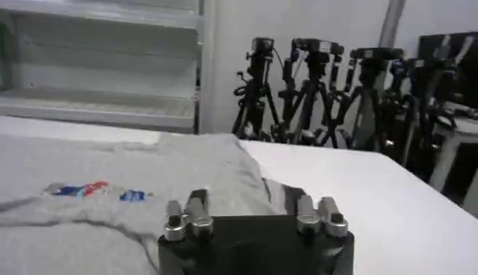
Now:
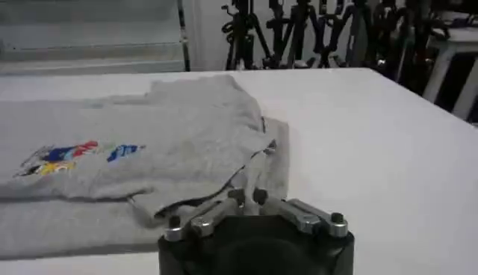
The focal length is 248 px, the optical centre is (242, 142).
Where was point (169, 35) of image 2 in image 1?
[182, 91]
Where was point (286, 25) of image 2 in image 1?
[296, 96]
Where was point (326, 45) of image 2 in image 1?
[333, 118]
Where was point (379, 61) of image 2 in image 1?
[387, 142]
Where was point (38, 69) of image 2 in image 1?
[48, 108]
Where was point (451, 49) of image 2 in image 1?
[457, 139]
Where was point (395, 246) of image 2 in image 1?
out of view
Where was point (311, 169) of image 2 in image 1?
out of view
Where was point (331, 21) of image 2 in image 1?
[339, 97]
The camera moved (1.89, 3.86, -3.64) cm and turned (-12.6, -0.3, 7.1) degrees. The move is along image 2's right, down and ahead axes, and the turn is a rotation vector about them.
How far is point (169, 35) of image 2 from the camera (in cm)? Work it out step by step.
In image 1: (182, 91)
Lens distortion: small
Corrected for the turn = (182, 91) rotated by (12.6, 0.3, -7.1) degrees = (169, 39)
Disparity in y = 39 - 35 = 4 px, too small to triangulate
Depth ≈ 125.1 cm
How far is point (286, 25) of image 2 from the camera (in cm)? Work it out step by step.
In image 1: (296, 96)
Lens distortion: small
Corrected for the turn = (296, 96) rotated by (12.6, 0.3, -7.1) degrees = (291, 29)
Disparity in x = 291 - 286 = 5 px, too small to triangulate
Depth ≈ 108.9 cm
